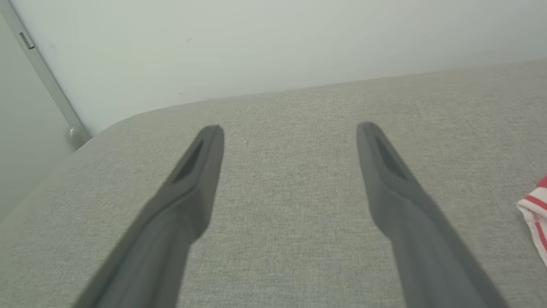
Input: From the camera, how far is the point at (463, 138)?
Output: approx. 282 mm
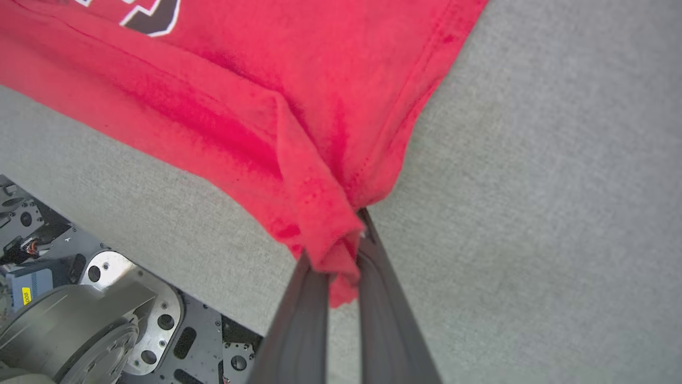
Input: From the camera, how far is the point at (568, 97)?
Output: approx. 140 mm
